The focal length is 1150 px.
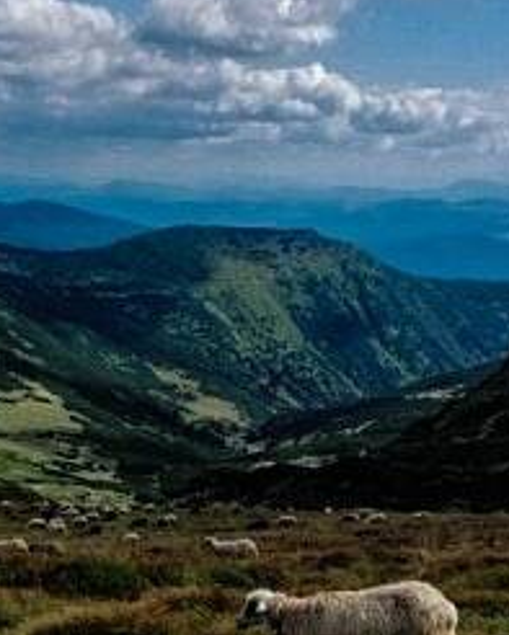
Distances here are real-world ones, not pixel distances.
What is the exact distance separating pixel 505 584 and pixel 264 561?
816 cm

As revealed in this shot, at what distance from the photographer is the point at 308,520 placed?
59634 millimetres

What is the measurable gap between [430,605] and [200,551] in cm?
2151

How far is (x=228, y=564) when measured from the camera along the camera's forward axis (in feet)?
95.1

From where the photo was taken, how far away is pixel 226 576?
27.0m

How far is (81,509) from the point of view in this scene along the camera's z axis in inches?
2778

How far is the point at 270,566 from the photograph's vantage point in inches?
1184

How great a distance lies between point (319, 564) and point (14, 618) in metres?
14.3

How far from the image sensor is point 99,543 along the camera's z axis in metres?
42.4

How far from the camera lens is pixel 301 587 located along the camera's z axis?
2623 cm

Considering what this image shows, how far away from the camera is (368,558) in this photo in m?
32.9

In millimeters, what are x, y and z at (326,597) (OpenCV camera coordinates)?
(975, 3747, 15243)

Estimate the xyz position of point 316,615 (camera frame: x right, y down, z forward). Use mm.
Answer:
(825, 3914, 14925)

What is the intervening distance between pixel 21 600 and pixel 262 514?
45.3m

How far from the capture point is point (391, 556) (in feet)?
108

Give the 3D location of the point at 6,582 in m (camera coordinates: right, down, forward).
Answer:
(-5.37, 5.77, 24.24)
